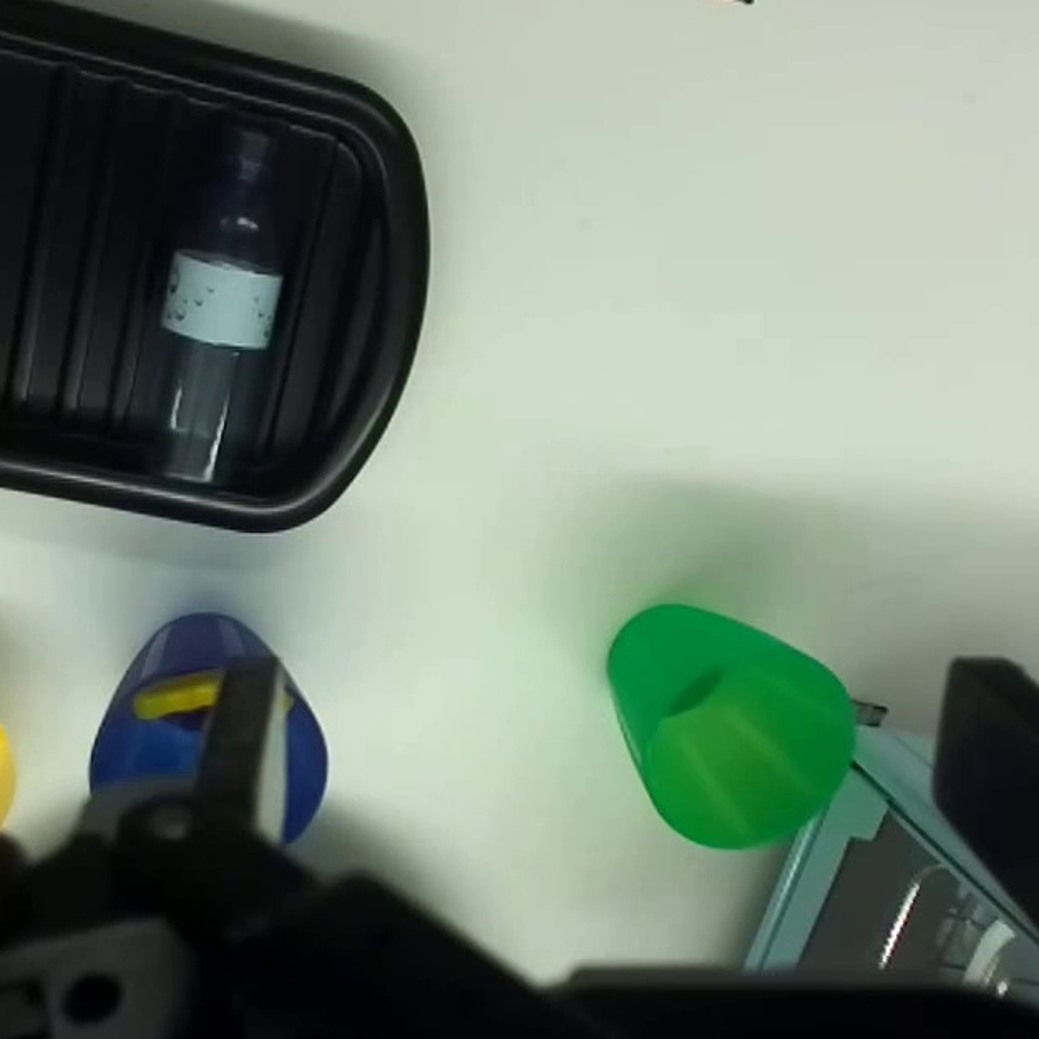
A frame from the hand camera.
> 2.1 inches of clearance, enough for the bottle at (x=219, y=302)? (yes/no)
Yes.
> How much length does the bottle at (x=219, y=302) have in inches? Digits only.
4.7
